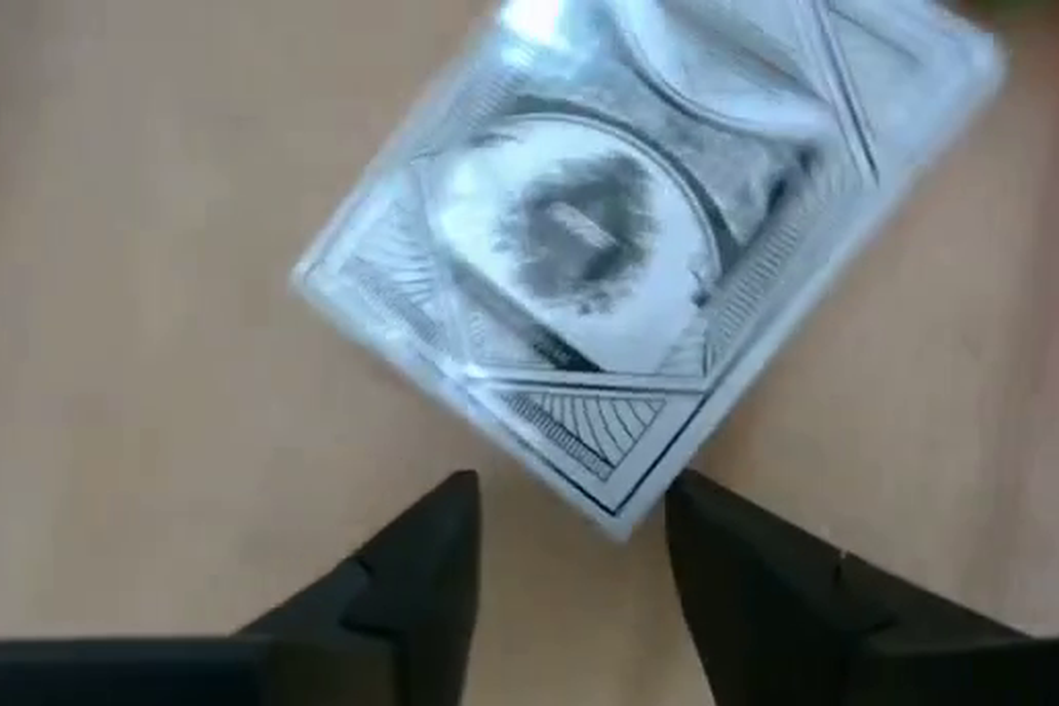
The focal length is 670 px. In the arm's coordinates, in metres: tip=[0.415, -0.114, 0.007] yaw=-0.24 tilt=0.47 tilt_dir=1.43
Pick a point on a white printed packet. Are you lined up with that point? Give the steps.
White printed packet: at (635, 226)
Spot straight below the gripper: (567, 491)
Error right in the image ≈ 0.011 m
Error up in the image ≈ 0.040 m
Image right, in the arm's axes = (cos(yaw), sin(yaw)) = (cos(-0.24), sin(-0.24)) = (0.971, -0.238)
Image up, in the arm's axes = (-sin(yaw), cos(yaw)) = (0.238, 0.971)
Move = error right * image right + error up * image up = 0.011 * (0.971, -0.238) + 0.040 * (0.238, 0.971) = (0.020, 0.036) m
Target = tip + move = (0.415, -0.114) + (0.020, 0.036) = (0.435, -0.078) m
Distance to move = sqrt(0.020^2 + 0.036^2) = 0.041 m
Lined up (within 0.02 m)? 0.041 >= 0.02, so no
